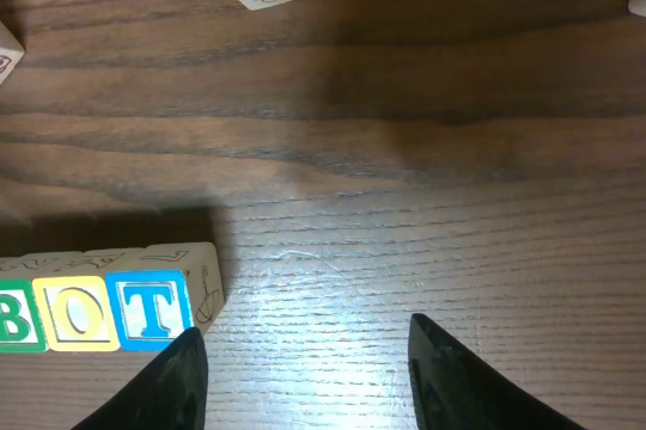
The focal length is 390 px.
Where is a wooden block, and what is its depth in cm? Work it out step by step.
Pixel: (164, 287)
Opposite edges: (112, 306), (221, 284)
Span in pixels = sqrt((221 - 112)^2 + (306 - 284)^2) = 111 px
Real span ≈ 4.0 cm
Distance = focal length * real span / span in pixels = 390 * 4.0 / 111 = 14.1 cm
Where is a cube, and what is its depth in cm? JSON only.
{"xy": [68, 288], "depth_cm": 13.7}
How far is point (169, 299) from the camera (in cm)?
13.1
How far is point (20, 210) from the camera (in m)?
0.168
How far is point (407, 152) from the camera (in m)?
0.136
